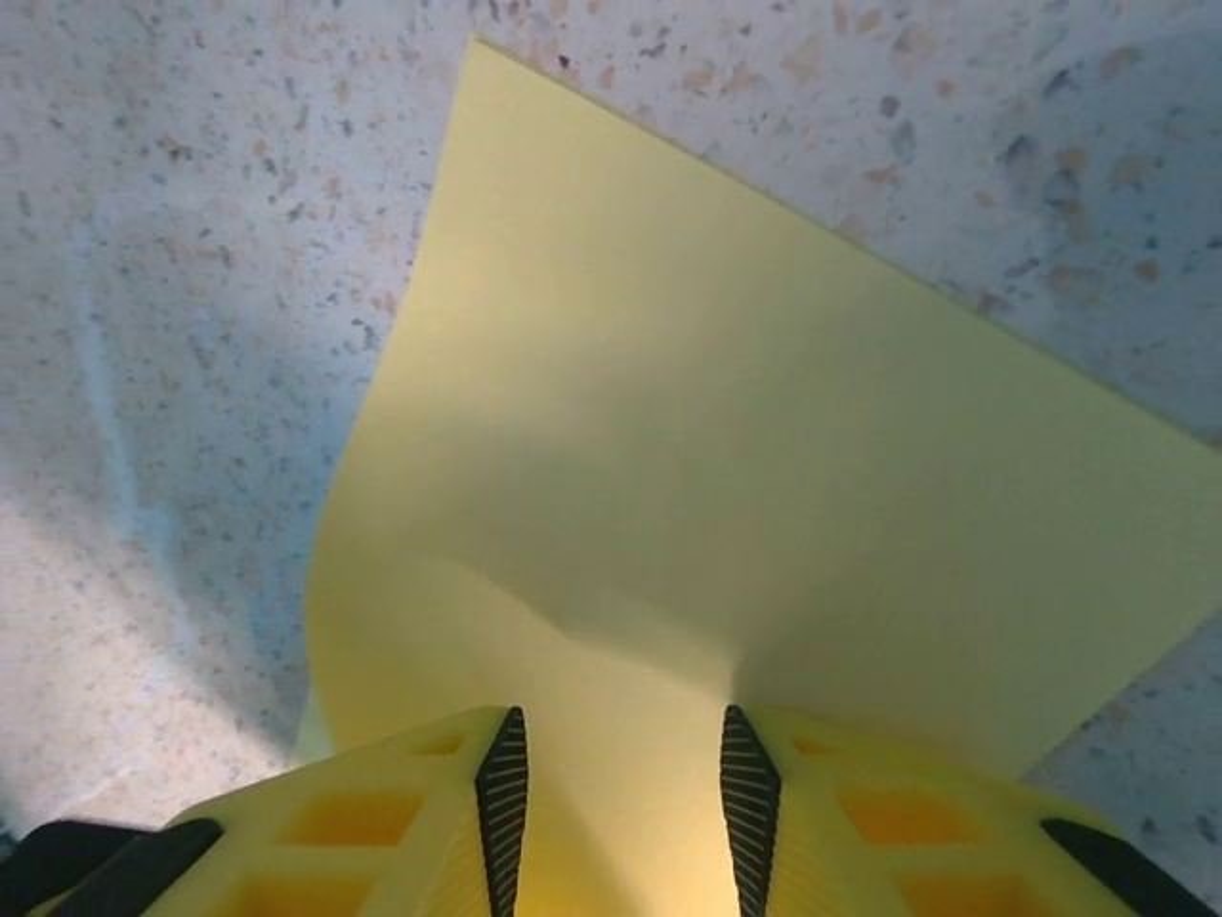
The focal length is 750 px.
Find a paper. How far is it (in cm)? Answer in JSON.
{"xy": [680, 459], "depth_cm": 8.8}
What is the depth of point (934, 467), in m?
0.073
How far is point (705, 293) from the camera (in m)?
0.081
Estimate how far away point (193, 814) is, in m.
0.065
